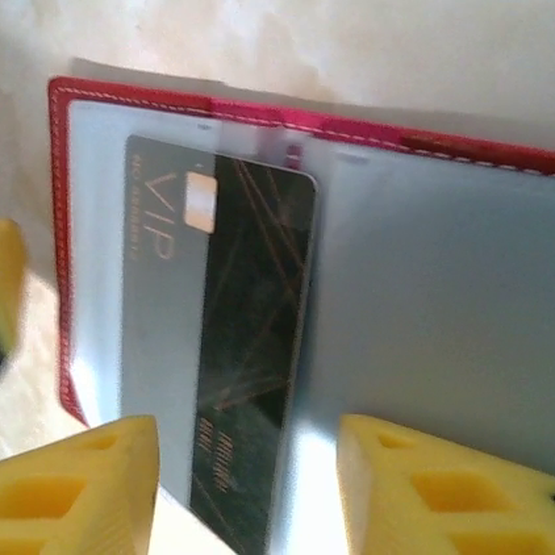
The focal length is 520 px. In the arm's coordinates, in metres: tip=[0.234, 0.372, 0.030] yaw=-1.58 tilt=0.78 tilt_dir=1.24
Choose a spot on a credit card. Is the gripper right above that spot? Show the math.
Credit card: at (245, 293)
Going straight down, the gripper lands at: (294, 411)
Offset right in the image: about -0.013 m
Offset up in the image: about 0.022 m
Image right, in the arm's axes = (cos(yaw), sin(yaw)) = (cos(-1.58), sin(-1.58)) = (-0.009, -1.000)
Image up, in the arm's axes = (-sin(yaw), cos(yaw)) = (1.000, -0.009)
Move = offset right * image right + offset up * image up = -0.013 * (-0.009, -1.000) + 0.022 * (1.000, -0.009) = (0.022, 0.013) m
New position = tip + move = (0.234, 0.372) + (0.022, 0.013) = (0.256, 0.385) m
Length of the move = sqrt(0.022^2 + 0.013^2) = 0.026 m
Lined up (within 0.02 m)? 0.026 >= 0.02, so no
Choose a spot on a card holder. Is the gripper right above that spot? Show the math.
Card holder: at (482, 305)
Going straight down, the gripper lands at: (294, 411)
Offset right in the image: about 0.033 m
Offset up in the image: about 0.030 m
Image right, in the arm's axes = (cos(yaw), sin(yaw)) = (cos(-1.58), sin(-1.58)) = (-0.009, -1.000)
Image up, in the arm's axes = (-sin(yaw), cos(yaw)) = (1.000, -0.009)
Move = offset right * image right + offset up * image up = 0.033 * (-0.009, -1.000) + 0.030 * (1.000, -0.009) = (0.030, -0.033) m
New position = tip + move = (0.234, 0.372) + (0.030, -0.033) = (0.264, 0.339) m
Length of the move = sqrt(0.030^2 + (-0.033)^2) = 0.045 m
Lined up (within 0.02 m)? 0.045 >= 0.02, so no
